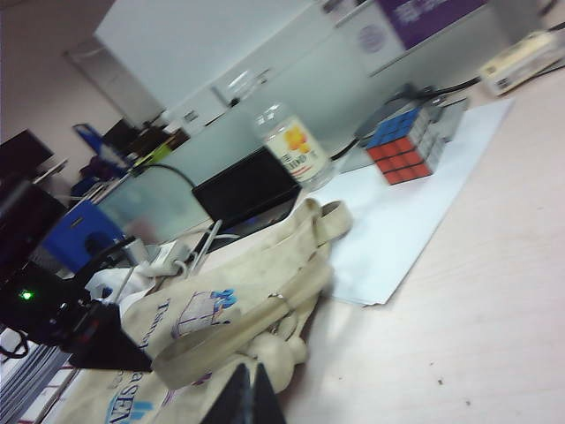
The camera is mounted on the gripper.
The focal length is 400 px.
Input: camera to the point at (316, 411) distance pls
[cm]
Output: The camera is 30.1 centimeters from the point at (316, 411).
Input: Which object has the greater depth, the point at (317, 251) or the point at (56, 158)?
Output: The point at (56, 158) is farther.
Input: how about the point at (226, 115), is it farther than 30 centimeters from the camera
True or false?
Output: True
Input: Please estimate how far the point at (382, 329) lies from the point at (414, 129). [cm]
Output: Somewhere around 22.4 centimeters.
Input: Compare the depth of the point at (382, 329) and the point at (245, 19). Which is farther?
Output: I'd go with the point at (245, 19).
